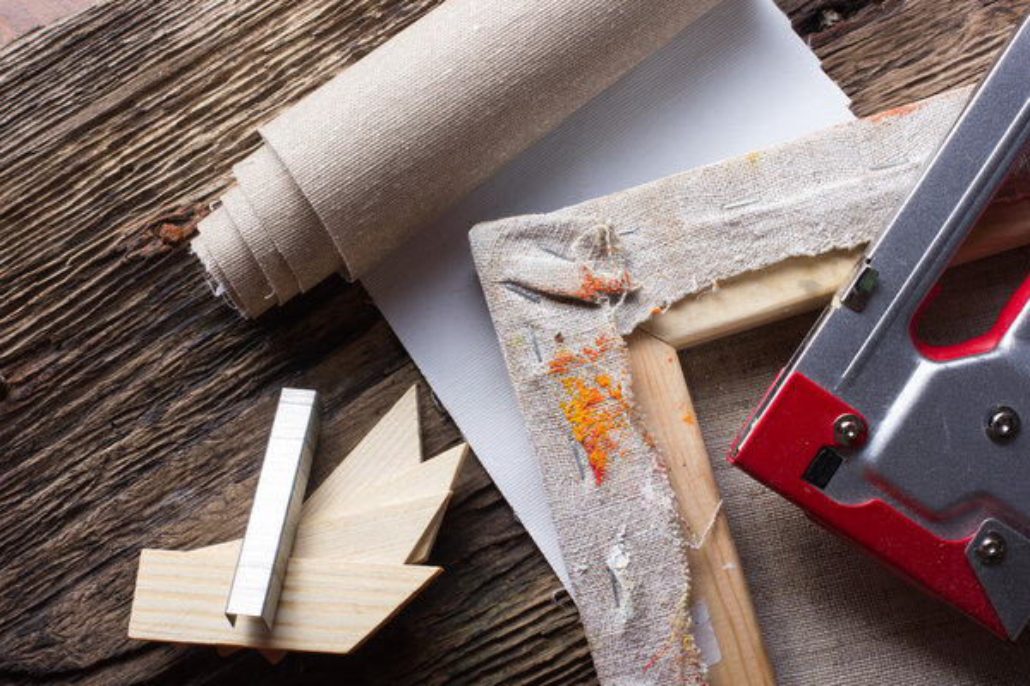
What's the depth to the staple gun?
31.6 cm

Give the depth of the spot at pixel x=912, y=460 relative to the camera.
31.6 cm

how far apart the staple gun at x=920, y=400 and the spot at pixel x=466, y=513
12.4 cm

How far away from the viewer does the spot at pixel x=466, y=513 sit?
35.0 cm

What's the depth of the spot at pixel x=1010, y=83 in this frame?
31.5 cm

